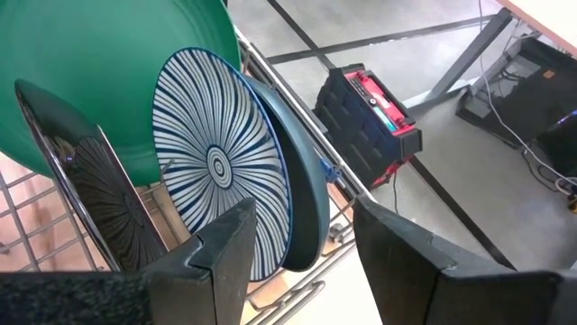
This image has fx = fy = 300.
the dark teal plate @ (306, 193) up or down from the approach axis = down
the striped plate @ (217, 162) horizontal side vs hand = left
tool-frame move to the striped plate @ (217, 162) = left 8 cm, down 4 cm, forward 16 cm
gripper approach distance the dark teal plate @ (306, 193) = 8 cm
